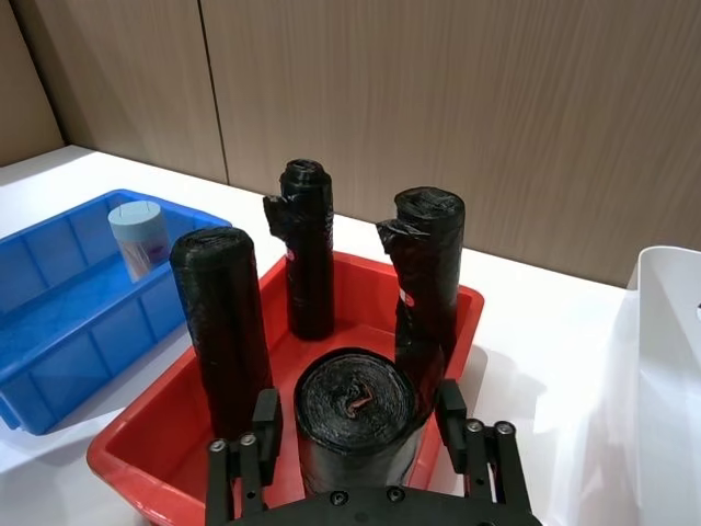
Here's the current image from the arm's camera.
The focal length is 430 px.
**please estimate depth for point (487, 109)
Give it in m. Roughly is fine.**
Measured from the camera, point (487, 109) is 0.44 metres away.

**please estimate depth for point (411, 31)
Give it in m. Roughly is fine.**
Measured from the camera, point (411, 31) is 0.44 metres away.

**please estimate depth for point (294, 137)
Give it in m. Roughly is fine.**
Measured from the camera, point (294, 137) is 0.57 metres away.

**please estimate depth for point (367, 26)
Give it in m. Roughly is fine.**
Measured from the camera, point (367, 26) is 0.46 metres away.

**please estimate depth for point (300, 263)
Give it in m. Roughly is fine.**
Measured from the camera, point (300, 263) is 0.35 metres away.

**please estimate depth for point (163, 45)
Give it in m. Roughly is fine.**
Measured from the camera, point (163, 45) is 0.59 metres away.

